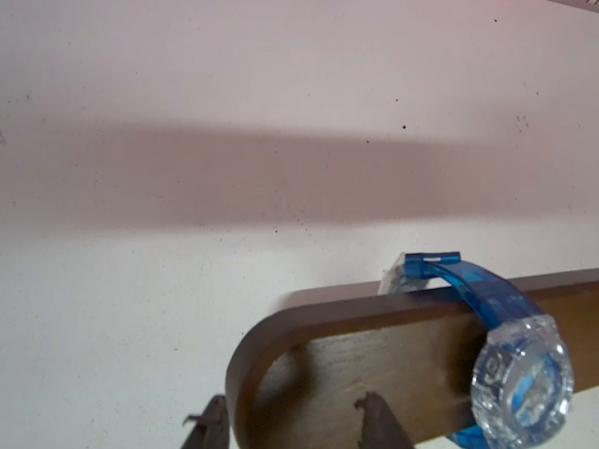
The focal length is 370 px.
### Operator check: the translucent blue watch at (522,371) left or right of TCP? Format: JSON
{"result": "right"}

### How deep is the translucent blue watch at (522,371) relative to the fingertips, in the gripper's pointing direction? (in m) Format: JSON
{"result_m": 0.018}

